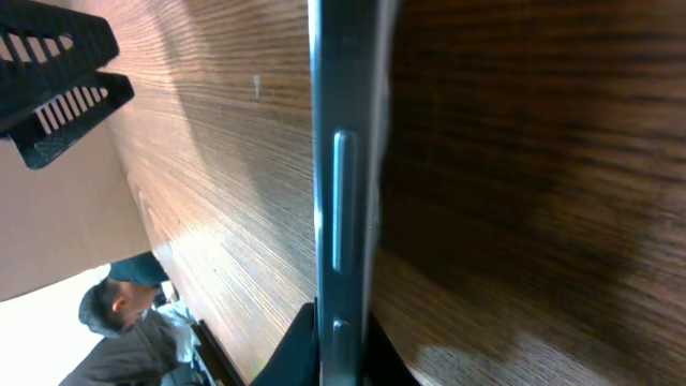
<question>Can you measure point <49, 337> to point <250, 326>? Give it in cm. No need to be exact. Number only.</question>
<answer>273</answer>
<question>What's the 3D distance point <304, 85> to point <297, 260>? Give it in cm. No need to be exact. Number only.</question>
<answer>9</answer>
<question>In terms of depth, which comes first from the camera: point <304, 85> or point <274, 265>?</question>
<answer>point <304, 85></answer>
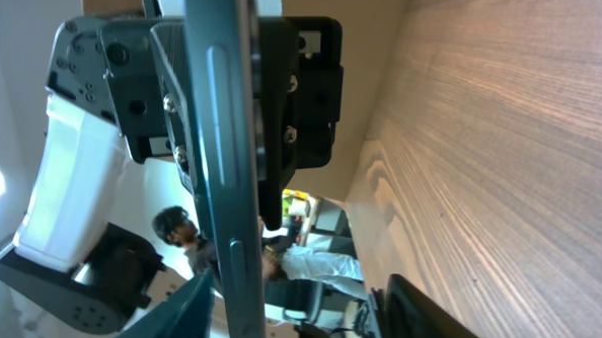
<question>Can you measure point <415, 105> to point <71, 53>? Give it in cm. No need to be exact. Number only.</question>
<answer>51</answer>
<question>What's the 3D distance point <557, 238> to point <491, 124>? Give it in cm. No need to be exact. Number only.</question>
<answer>15</answer>
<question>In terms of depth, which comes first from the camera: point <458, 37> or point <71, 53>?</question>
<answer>point <71, 53></answer>
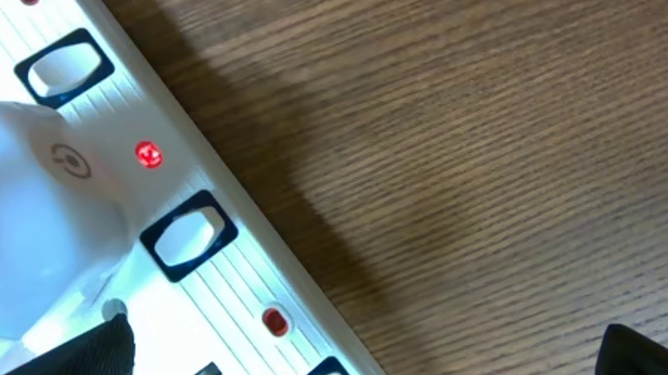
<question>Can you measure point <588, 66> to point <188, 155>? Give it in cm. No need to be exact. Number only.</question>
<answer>11</answer>
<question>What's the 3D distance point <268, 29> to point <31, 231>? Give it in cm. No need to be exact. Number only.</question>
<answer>8</answer>
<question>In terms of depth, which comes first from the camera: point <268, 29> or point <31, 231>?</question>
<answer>point <31, 231></answer>
